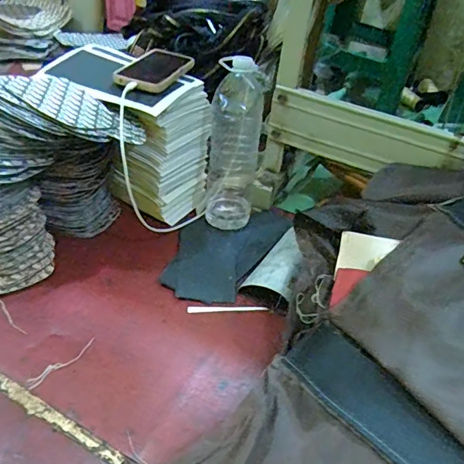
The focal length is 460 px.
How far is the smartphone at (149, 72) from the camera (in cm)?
75.0
